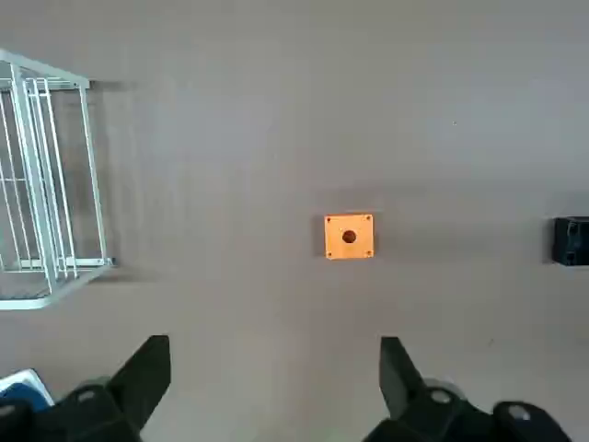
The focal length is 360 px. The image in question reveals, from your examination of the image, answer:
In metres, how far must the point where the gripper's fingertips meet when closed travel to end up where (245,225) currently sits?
0.47

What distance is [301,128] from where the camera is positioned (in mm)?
582

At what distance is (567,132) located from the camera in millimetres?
576

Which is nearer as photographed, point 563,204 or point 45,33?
point 45,33

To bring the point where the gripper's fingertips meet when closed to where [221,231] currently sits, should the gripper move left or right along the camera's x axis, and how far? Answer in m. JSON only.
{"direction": "left", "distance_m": 0.121}

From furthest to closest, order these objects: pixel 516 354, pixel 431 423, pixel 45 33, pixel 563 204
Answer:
pixel 516 354, pixel 563 204, pixel 45 33, pixel 431 423

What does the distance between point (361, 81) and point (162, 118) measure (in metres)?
0.33

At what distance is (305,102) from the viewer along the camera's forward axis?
57.4cm

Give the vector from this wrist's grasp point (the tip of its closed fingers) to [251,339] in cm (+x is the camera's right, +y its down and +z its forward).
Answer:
(-7.3, 15.7, 49.9)

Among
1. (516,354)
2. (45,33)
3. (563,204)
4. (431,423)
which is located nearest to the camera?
(431,423)

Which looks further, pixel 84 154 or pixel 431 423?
pixel 84 154

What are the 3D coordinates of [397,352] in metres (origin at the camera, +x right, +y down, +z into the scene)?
(0.035, 0.043, 0.122)

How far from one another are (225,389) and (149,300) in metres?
0.22

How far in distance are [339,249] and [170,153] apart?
0.32 metres

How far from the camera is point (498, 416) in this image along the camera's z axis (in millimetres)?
91

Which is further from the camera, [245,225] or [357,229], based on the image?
[245,225]

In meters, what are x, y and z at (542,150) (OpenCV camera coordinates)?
(0.405, -0.124, 0.582)

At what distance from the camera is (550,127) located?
0.57m

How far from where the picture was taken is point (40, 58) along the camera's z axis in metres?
0.57

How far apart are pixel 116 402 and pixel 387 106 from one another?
0.57m

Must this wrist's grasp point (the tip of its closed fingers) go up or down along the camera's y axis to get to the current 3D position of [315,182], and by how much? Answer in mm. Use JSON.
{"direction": "up", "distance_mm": 123}

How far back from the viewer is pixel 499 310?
63.6cm

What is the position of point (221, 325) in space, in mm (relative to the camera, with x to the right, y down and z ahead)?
(-136, 181, 650)

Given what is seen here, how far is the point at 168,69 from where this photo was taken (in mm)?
568

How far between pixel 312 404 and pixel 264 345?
152mm

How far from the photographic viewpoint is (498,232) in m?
0.61

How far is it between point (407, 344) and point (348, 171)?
0.33 m
